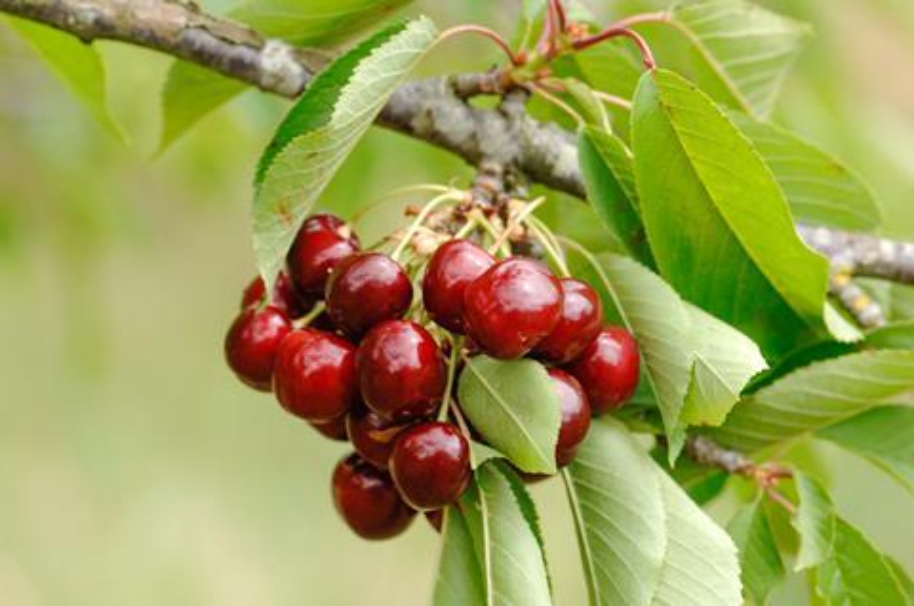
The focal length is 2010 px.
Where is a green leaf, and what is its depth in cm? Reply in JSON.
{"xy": [722, 218], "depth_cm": 49.9}
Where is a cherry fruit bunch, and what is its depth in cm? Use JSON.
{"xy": [419, 355], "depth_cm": 45.3}
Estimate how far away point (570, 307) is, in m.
0.46
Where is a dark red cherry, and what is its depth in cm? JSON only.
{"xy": [513, 307], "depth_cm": 44.0}
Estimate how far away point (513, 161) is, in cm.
54.2
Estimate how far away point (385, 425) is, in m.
0.47
